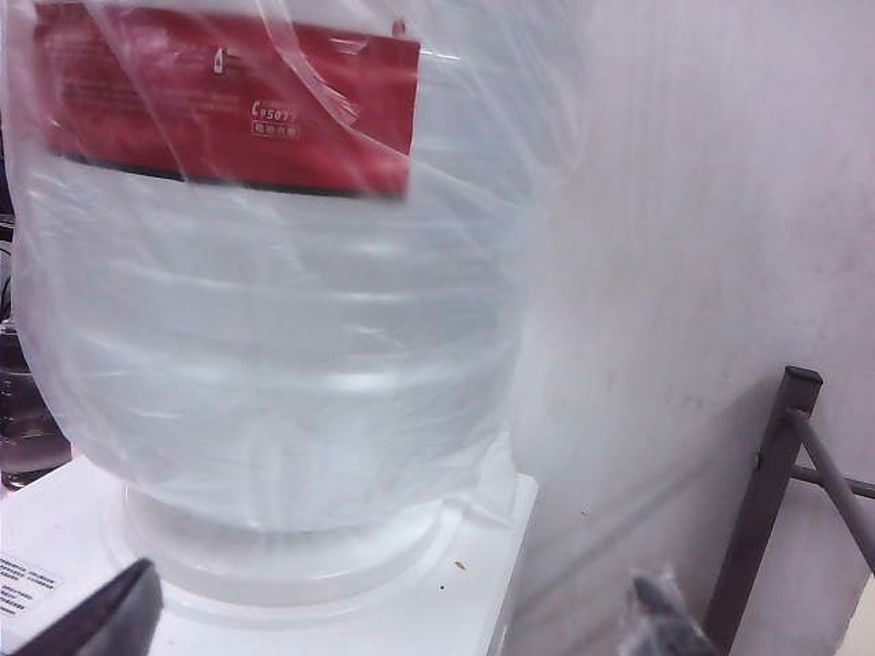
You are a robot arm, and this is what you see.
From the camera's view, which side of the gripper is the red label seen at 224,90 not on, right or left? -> right
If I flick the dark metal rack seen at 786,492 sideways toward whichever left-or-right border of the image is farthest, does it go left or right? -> left
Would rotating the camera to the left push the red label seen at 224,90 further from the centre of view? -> no
